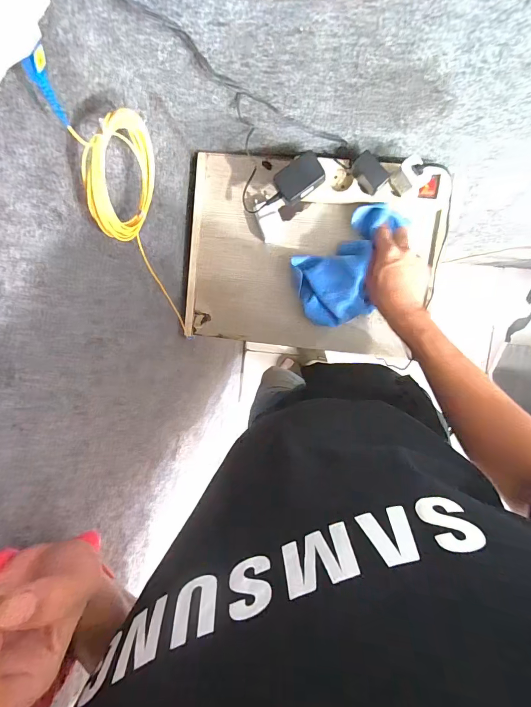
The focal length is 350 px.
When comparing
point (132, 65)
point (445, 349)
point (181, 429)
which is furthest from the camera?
point (181, 429)

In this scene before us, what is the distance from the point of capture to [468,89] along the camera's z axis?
1.176 ft

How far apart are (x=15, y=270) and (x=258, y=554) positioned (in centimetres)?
26.0

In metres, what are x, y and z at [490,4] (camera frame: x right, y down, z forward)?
(0.166, -0.257, 0.261)

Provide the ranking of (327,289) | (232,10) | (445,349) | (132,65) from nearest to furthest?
1. (232,10)
2. (132,65)
3. (445,349)
4. (327,289)

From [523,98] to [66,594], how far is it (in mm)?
574

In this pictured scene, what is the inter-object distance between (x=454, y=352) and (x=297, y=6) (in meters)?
0.38

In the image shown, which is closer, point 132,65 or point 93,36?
point 93,36

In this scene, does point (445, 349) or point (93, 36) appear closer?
point (93, 36)

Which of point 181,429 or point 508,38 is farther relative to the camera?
point 181,429

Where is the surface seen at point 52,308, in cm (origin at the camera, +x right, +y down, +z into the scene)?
(-17.5, -3.7, 29.1)

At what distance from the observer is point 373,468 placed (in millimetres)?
283

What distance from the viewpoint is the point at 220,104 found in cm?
42.7

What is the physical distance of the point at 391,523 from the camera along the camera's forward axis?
0.730ft

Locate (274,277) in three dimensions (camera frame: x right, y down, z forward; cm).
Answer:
(1.5, -12.7, 59.3)

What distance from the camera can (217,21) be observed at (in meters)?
0.30

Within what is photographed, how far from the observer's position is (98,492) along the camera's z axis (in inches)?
15.64

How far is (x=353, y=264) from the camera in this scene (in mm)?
517

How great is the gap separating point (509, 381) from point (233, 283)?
4.056 feet

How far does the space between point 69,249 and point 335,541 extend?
0.31 metres

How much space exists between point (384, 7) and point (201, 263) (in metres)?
0.39

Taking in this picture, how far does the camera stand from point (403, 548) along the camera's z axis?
206 mm

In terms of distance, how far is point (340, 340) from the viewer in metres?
0.58
